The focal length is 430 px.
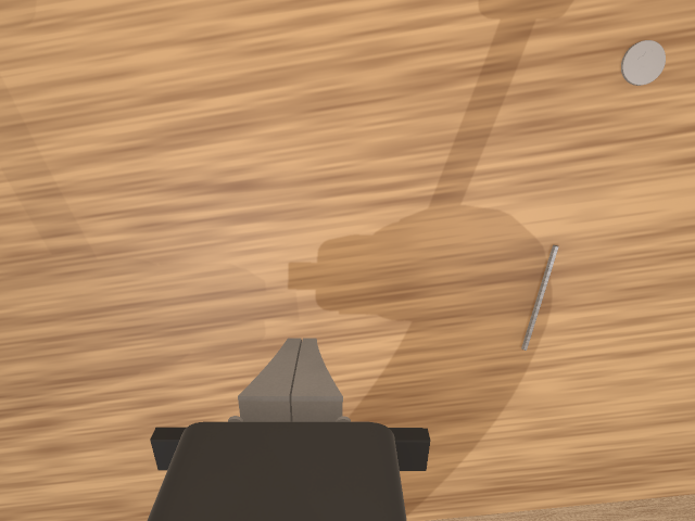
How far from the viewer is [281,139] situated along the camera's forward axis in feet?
0.722

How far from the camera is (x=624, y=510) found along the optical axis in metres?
1.153

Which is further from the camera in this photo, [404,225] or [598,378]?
[598,378]

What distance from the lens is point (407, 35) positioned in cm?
20.7

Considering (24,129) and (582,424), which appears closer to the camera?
(24,129)

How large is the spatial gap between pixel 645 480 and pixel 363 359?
19.9 cm

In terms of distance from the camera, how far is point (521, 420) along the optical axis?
0.265 metres

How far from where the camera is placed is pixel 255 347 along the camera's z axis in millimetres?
252

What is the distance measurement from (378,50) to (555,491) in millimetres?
286

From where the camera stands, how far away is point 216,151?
0.222 metres

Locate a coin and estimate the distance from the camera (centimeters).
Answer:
(643, 62), 20.9 centimeters

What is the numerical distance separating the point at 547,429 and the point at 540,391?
0.028 metres

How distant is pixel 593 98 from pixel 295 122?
0.149 metres

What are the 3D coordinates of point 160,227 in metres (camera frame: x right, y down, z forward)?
(-0.103, -0.018, 0.232)

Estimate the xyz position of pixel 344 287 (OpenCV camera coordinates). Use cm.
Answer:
(-0.2, 1.5, 24.2)

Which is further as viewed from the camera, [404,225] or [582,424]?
[582,424]

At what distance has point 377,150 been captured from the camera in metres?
0.222

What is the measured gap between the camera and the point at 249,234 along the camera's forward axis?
234 mm
